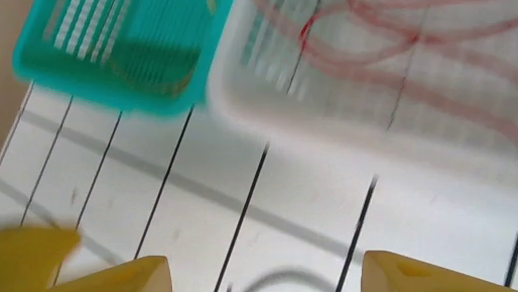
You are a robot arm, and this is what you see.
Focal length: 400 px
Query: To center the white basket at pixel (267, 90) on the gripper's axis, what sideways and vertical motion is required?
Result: Move 7 millimetres right and 38 millimetres down.
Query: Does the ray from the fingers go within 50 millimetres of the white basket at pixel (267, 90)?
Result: Yes
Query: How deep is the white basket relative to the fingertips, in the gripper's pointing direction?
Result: I'd say 217 millimetres.
